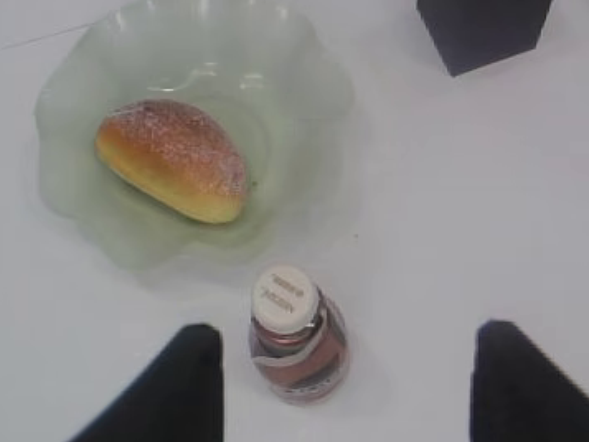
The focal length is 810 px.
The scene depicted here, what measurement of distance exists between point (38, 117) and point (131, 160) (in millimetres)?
75

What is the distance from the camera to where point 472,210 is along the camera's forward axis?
0.57 metres

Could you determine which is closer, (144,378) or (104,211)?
(144,378)

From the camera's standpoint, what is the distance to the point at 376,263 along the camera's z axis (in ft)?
1.85

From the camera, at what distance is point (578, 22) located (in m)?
0.62

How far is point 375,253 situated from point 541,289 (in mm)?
115

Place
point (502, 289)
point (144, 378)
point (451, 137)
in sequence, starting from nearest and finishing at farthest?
1. point (144, 378)
2. point (502, 289)
3. point (451, 137)

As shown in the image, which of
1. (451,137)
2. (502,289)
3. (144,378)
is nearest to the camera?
(144,378)

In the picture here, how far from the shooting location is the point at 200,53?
0.61 meters

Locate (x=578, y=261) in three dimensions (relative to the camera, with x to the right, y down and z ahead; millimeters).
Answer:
(194, 28, 552)

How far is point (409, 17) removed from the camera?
63.5 cm

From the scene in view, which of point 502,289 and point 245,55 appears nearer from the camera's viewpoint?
point 502,289

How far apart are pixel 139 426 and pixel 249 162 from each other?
513mm

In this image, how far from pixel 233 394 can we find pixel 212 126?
18.0cm

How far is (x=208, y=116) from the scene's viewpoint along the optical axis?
0.57 meters

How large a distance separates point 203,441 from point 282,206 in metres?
0.47

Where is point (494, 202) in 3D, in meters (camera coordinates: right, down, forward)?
(0.142, -0.013, 0.572)

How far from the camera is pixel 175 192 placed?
0.54m

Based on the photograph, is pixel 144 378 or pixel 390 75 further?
pixel 390 75

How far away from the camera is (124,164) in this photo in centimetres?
55.1

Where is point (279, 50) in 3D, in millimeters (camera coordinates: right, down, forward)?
(-11, -127, 596)

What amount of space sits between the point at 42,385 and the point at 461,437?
0.28 m

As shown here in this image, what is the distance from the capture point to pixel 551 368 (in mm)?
101
